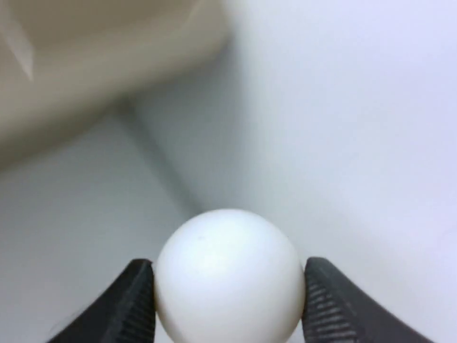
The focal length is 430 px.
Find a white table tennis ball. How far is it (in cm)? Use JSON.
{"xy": [229, 277], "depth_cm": 10.2}
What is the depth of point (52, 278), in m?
0.186
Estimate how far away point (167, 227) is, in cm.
22.3
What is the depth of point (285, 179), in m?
0.182
